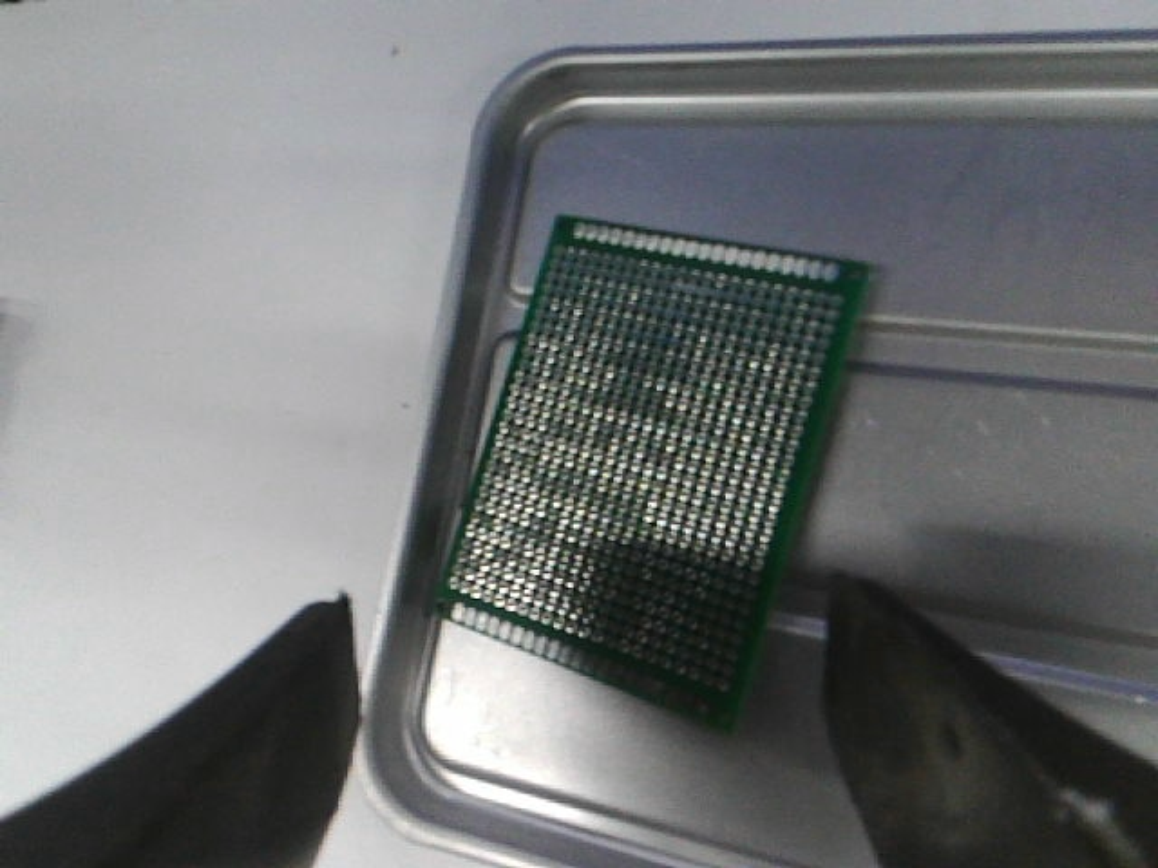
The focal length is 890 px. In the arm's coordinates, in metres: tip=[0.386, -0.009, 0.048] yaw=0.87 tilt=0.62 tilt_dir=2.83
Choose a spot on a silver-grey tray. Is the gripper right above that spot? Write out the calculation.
Silver-grey tray: pixel (983, 170)
Spot straight below the gripper: (655, 642)
Error right in the image ≈ 0.060 m
Error up in the image ≈ 0.078 m
Image right, in the arm's axes = (cos(yaw), sin(yaw)) = (cos(0.87), sin(0.87)) = (0.645, 0.764)
Image up, in the arm's axes = (-sin(yaw), cos(yaw)) = (-0.764, 0.645)
Move = error right * image right + error up * image up = 0.060 * (0.645, 0.764) + 0.078 * (-0.764, 0.645) = (-0.021, 0.096) m
Target = tip + move = (0.386, -0.009) + (-0.021, 0.096) = (0.365, 0.087) m
Length of the move = sqrt((-0.021)^2 + 0.096^2) = 0.098 m
Lined up (within 0.02 m)? 0.098 >= 0.02, so no
